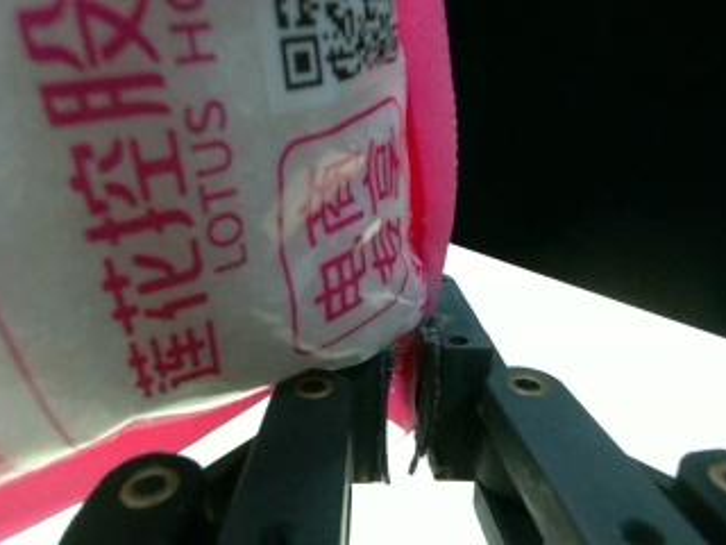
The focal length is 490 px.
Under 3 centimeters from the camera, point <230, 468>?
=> No
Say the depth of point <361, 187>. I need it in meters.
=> 0.067 meters
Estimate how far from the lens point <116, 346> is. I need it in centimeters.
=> 6.2 centimeters
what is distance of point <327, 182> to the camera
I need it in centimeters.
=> 6.3 centimeters
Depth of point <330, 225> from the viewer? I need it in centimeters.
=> 6.6 centimeters
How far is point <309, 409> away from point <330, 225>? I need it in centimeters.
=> 2.5 centimeters
